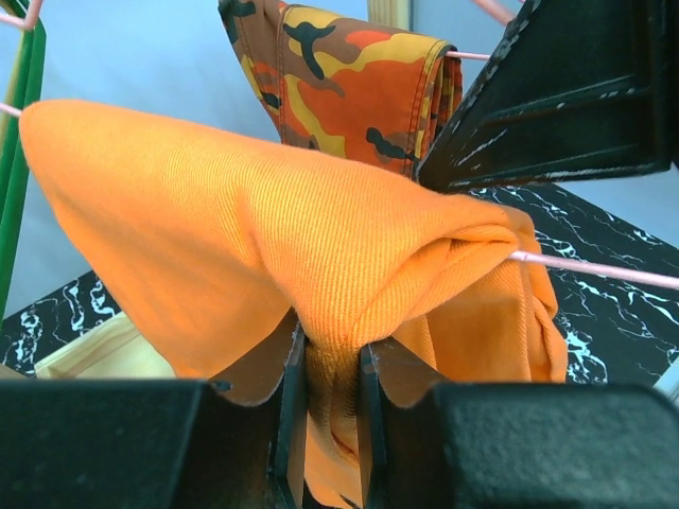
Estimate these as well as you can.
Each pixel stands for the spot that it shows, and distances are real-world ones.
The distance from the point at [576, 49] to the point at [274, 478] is 134 millimeters.
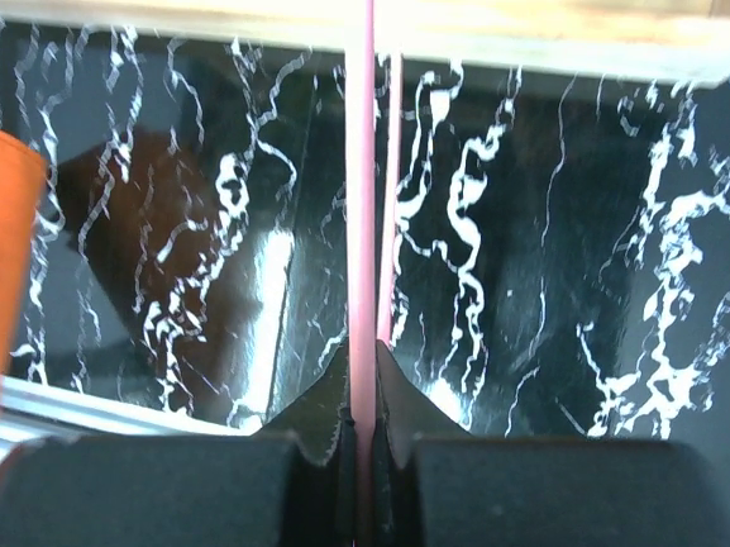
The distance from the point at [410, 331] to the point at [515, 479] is 316 millimeters.
